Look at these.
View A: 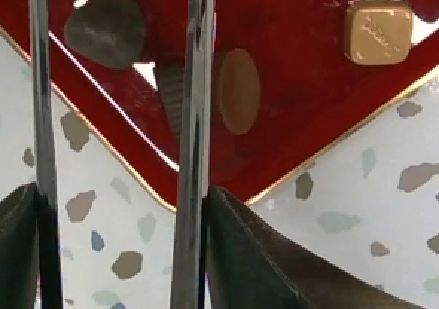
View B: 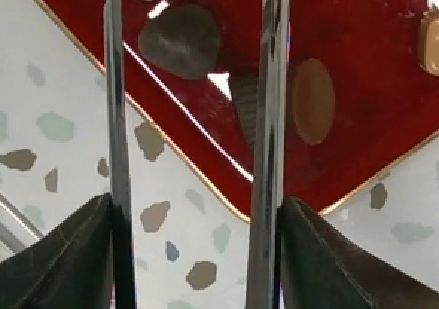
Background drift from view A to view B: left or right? right
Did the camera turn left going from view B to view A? no
